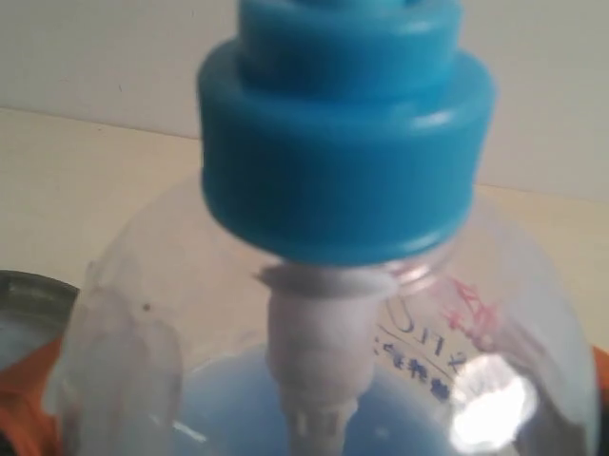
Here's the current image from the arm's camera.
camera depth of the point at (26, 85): 0.508 meters.
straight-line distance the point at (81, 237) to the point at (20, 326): 0.091 meters.
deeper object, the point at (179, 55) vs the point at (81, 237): The point at (179, 55).
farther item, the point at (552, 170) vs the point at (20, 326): The point at (552, 170).
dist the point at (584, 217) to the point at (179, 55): 0.373 meters.
